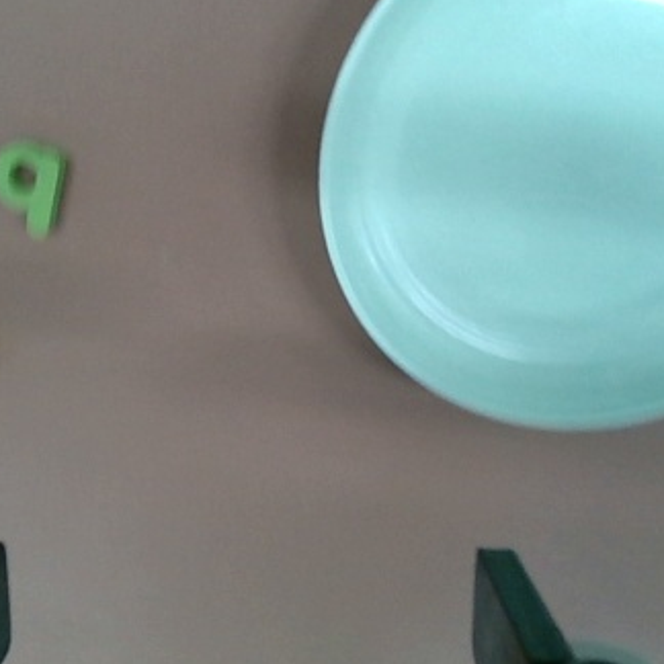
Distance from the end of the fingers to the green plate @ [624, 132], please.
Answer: The fingertips are 8.1 inches from the green plate @ [624, 132].
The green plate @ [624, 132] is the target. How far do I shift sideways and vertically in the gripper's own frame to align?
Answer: In gripper coordinates, pointing the fingers straight at the green plate @ [624, 132] calls for a shift of 5.0 inches right and 3.8 inches up.
